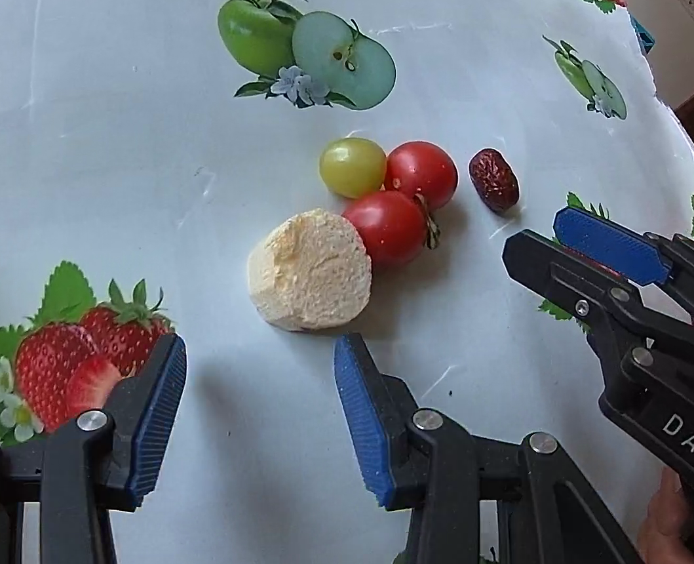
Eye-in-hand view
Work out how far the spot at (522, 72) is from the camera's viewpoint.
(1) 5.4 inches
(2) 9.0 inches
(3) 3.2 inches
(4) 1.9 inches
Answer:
2
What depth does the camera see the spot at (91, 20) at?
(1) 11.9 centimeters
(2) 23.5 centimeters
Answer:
1
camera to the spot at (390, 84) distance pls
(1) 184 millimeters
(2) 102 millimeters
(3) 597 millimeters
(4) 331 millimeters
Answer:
1
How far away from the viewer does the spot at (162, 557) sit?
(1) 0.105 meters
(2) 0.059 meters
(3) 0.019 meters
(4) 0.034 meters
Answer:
1
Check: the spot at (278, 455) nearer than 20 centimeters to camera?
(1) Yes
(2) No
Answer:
1
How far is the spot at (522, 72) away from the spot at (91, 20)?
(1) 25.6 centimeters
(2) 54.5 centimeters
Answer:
1
